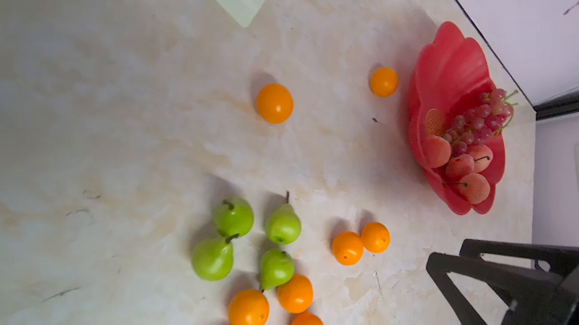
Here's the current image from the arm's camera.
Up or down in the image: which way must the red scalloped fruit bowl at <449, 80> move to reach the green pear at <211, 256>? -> down
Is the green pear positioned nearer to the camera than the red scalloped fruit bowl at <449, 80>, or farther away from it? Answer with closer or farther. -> closer
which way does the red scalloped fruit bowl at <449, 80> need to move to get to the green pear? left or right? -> left
